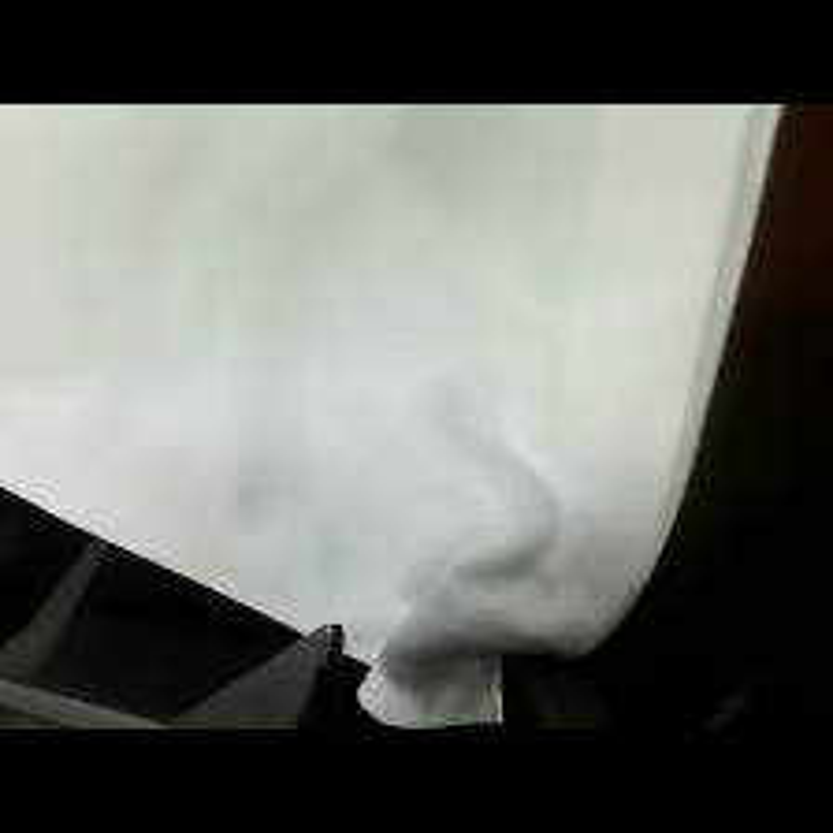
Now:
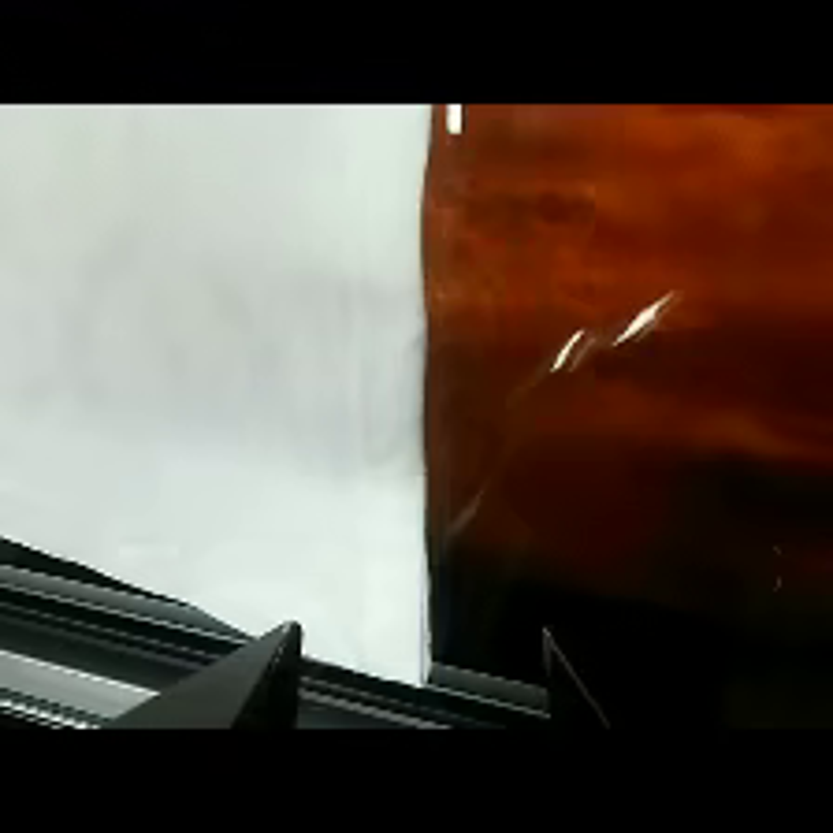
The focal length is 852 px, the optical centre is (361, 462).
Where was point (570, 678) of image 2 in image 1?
on the gripper
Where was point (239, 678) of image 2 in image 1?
on the gripper
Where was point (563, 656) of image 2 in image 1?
on the gripper
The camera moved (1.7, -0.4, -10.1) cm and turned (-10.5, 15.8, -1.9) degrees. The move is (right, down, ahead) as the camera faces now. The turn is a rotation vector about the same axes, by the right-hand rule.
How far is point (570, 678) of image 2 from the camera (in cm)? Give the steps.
Match in image 1: it moves with the camera, so can't triangulate
Depth ≈ 13.9 cm
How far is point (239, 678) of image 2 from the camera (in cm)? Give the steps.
Match in image 1: it moves with the camera, so can't triangulate
Depth ≈ 13.3 cm
